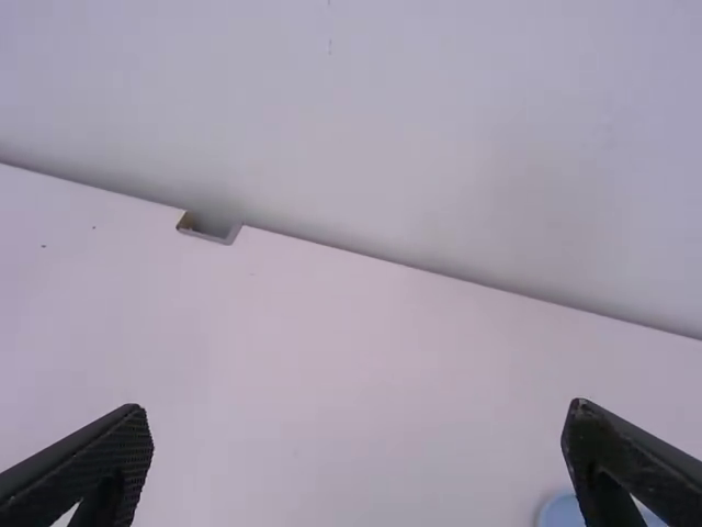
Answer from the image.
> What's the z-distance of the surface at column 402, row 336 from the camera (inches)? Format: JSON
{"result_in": 15.8}
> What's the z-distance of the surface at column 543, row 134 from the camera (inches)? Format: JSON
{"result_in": 12.7}
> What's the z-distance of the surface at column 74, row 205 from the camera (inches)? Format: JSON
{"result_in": 18.2}
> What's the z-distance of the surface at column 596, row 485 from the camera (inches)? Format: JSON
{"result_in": 3.2}
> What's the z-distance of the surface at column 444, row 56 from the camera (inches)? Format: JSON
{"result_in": 11.7}
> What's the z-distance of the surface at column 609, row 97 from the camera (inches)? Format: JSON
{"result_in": 11.4}
